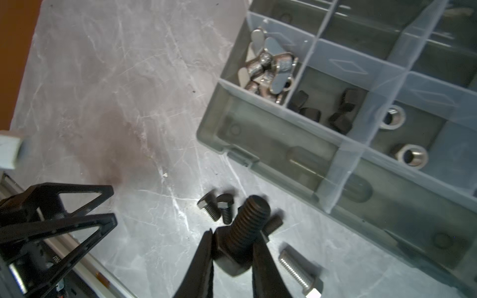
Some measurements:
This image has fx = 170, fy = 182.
How far is the dark hex-head bolt near (x=206, y=202) from me, looking through this camera?
Answer:
21.7 centimetres
I'd like to know the width of the black screw near (x=249, y=222).
Answer:
1.3 centimetres
how far the silver bolt near (x=310, y=284) from the black hex nut near (x=340, y=123)
Answer:
16.8 centimetres
